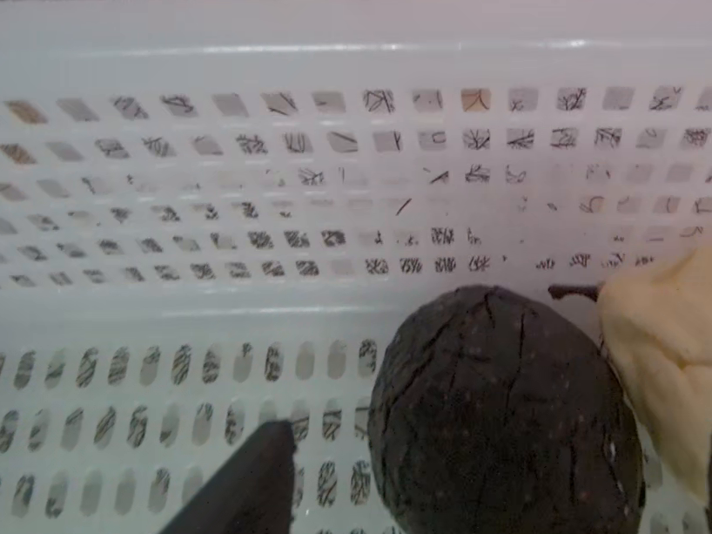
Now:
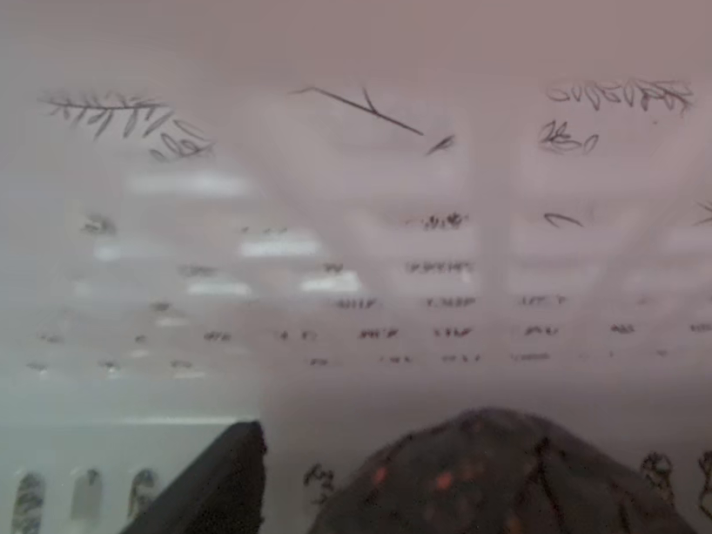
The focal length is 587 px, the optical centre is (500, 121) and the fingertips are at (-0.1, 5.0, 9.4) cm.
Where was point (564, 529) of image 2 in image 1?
[492, 320]
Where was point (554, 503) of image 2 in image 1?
[489, 312]
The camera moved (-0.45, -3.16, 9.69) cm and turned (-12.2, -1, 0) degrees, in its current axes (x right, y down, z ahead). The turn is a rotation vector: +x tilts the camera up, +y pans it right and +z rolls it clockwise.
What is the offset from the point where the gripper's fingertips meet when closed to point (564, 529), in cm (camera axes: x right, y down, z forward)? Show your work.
Match in image 1: (492, 320)
Lens distortion: small
Without the rotation = (492, 320) rotated by (12.2, 1, 0) degrees = (502, 188)
Shift in y = 188 - 529 = -341 px
Pixels from centre = 188 - 121 = 67 px
Depth = (focal length * move down - pixels from centre * move ahead) / shift = (587 * (-3.16) - 67 * 9.69) / (-341) = (-1854.92 - 649.23) / (-341) = -2504.15 / (-341) = 7.3 cm
Right of the camera ≈ 0.8 cm
Down from the camera ≈ 4.8 cm
From the fingertips = (right, down, depth) - fingertips = (0.8, 4.8, 7.3) - (-0.1, 5.0, 9.4) = (0.9, -0.2, -2.1) cm
Between the fingers? maybe
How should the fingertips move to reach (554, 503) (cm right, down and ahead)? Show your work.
Match in image 1: (489, 312)
Lens distortion: small
Without the rotation = (489, 312) rotated by (12.2, 1, 0) degrees = (500, 181)
Shift in y = 181 - 503 = -322 px
Pixels from centre = 181 - 121 = 60 px
Depth = (focal length * move down - pixels from centre * move ahead) / shift = (587 * (-3.16) - 60 * 9.69) / (-322) = (-1854.92 - 581.4) / (-322) = -2436.32 / (-322) = 7.6 cm
Right of the camera ≈ 0.7 cm
Down from the camera ≈ 4.6 cm
From the fingertips = (right, down, depth) - fingertips = (0.7, 4.6, 7.6) - (-0.1, 5.0, 9.4) = (0.8, -0.4, -1.8) cm
Between the fingers? maybe
